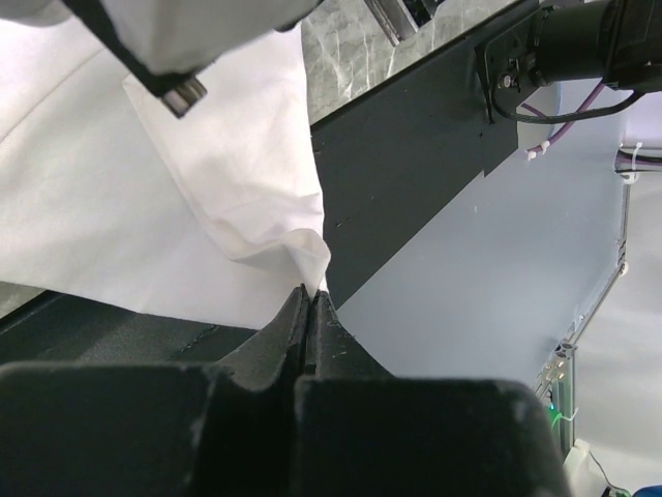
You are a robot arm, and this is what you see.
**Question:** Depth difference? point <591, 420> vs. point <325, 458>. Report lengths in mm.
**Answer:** About 1181 mm.

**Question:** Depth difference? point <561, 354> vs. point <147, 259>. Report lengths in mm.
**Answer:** About 444 mm.

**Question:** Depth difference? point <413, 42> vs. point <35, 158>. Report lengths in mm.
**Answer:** About 129 mm.

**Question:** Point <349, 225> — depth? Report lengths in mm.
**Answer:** About 280 mm.

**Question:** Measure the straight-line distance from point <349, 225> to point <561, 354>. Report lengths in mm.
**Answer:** About 539 mm.

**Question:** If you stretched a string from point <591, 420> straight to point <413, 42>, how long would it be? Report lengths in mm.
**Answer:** About 1352 mm.

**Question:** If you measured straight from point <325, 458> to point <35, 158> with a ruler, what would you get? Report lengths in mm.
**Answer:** About 181 mm.

